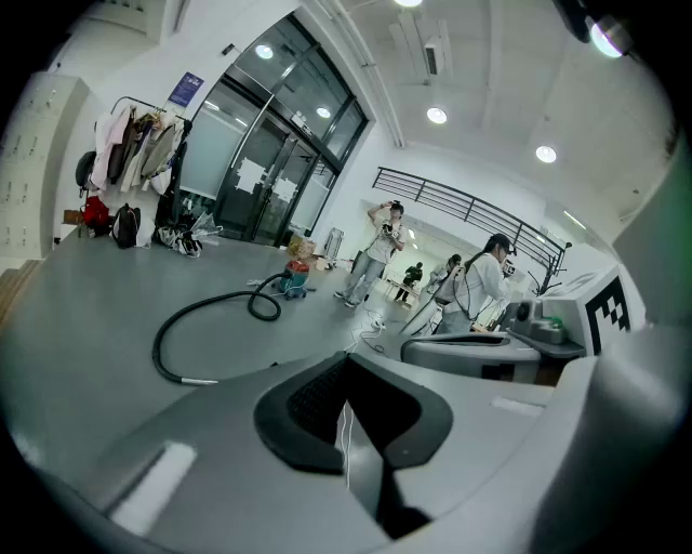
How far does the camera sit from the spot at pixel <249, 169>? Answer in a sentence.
The spot at pixel <249, 169> is at a depth of 2.243 m.
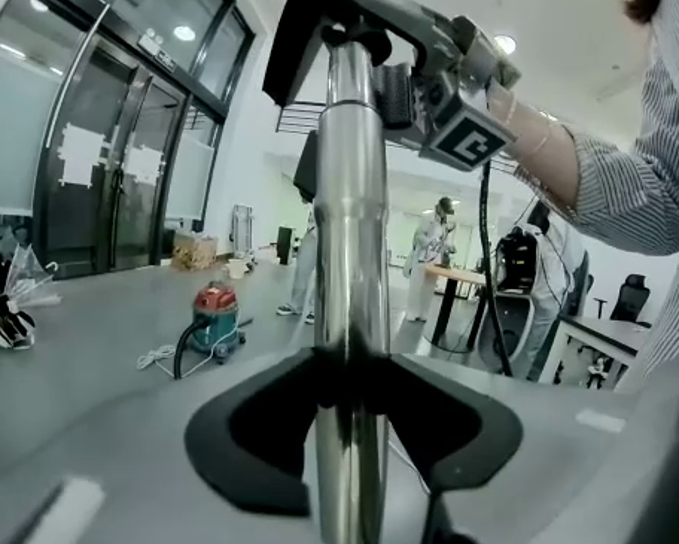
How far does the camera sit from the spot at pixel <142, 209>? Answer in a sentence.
The spot at pixel <142, 209> is at a depth of 2.185 m.
